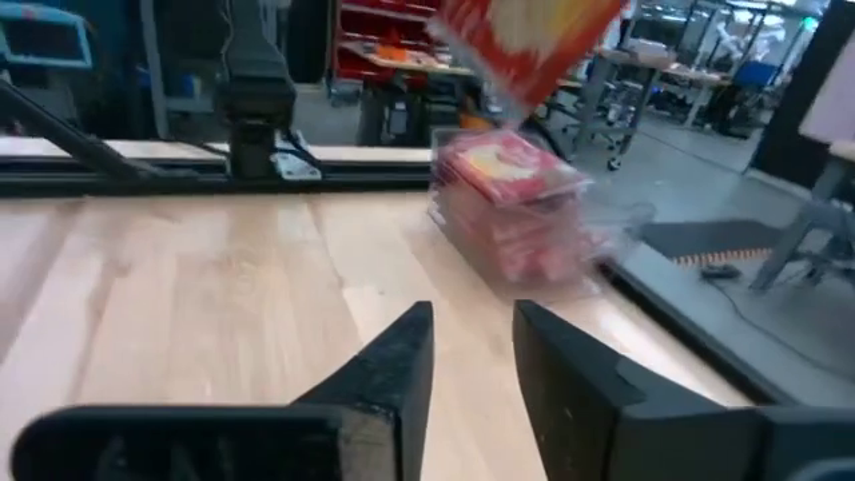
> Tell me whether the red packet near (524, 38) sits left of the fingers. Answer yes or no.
No
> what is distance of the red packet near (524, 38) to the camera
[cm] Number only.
30.5
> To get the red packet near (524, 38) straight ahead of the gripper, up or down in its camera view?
up
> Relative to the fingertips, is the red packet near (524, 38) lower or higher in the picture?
Higher
